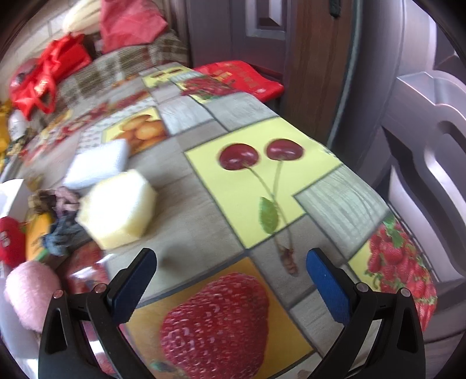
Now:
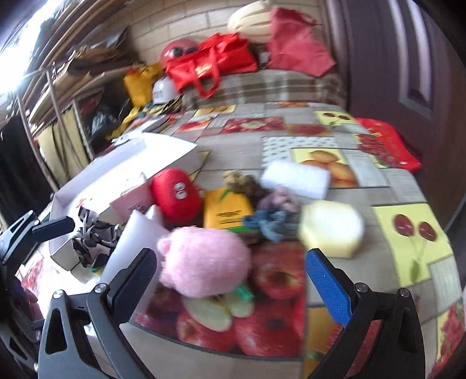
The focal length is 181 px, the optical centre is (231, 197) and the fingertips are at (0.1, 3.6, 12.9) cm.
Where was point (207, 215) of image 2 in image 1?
[28, 249]
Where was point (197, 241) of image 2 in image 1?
[12, 285]
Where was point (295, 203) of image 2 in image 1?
[73, 201]
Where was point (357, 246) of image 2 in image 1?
[143, 219]
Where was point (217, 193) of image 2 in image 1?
[31, 222]
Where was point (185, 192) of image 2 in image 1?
[8, 238]
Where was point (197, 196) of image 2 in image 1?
[20, 234]
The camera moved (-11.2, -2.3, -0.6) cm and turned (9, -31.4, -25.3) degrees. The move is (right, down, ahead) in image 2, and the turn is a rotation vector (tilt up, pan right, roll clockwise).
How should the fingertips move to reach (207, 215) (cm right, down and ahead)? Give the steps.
Match in image 1: (28, 249)
Lens distortion: too large to triangulate
Depth ~ 17.2 cm
Right of the camera = (x - centre x) * depth / focal length = (207 - 231) * 17.2 / 181 = -2.3 cm
Down from the camera = (y - centre y) * depth / focal length = (215 - 197) * 17.2 / 181 = 1.7 cm
From the fingertips = (right, down, depth) - fingertips = (-2.3, 1.7, 17.2) - (0.1, 3.6, 12.9) = (-2.4, -1.9, 4.3) cm
If I closed now, would that point be between the fingertips? no
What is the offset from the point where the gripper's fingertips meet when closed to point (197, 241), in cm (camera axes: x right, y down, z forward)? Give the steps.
Match in image 1: (12, 285)
Lens distortion: too large to triangulate
Depth ~ 12.1 cm
Right of the camera ~ -2.3 cm
Down from the camera ~ 3.1 cm
From the fingertips = (right, down, depth) - fingertips = (-2.3, 3.1, 12.1) - (0.1, 3.6, 12.9) = (-2.4, -0.5, -0.8) cm
If I closed now, would that point be between the fingertips? maybe
